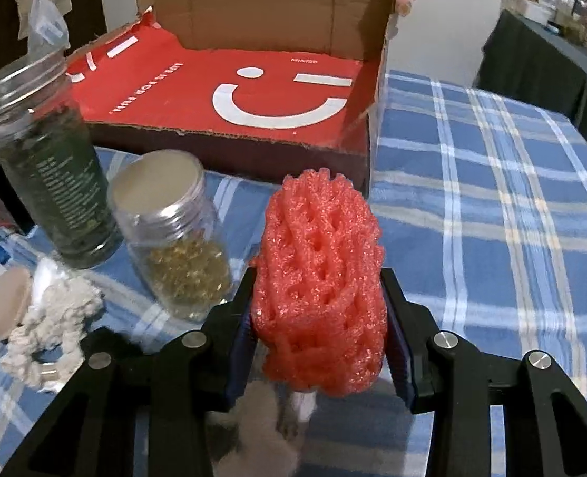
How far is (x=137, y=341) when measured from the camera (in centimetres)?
15.1

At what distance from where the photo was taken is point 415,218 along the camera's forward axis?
20.1cm

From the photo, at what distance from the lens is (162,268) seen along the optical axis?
128 millimetres

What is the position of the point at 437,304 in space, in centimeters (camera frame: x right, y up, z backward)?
(7.6, -3.7, -16.0)

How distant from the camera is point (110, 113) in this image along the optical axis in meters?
0.297

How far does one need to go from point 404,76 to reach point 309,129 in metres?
0.186

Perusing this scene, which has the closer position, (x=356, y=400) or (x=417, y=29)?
(x=356, y=400)

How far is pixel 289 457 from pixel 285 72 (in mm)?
370

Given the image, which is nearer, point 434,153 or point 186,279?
point 186,279

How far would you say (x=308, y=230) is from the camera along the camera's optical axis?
10.2 cm

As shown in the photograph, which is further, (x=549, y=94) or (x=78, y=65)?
(x=549, y=94)

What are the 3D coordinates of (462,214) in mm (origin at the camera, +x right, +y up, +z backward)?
(115, 14, -202)

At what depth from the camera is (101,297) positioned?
16.6cm

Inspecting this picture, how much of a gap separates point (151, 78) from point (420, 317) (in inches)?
16.22

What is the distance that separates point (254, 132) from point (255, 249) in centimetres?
12.1

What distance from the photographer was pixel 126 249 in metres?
0.189

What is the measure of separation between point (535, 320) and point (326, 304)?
14.7 centimetres

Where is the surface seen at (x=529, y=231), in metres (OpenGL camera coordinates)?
(0.167, -0.001, -0.188)

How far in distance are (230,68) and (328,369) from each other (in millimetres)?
378

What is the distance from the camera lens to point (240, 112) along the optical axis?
284 mm

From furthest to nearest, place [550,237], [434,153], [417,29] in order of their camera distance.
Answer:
[417,29] → [434,153] → [550,237]

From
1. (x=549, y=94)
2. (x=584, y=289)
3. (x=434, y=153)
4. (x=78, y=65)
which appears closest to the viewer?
(x=584, y=289)

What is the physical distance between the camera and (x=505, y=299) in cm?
15.7
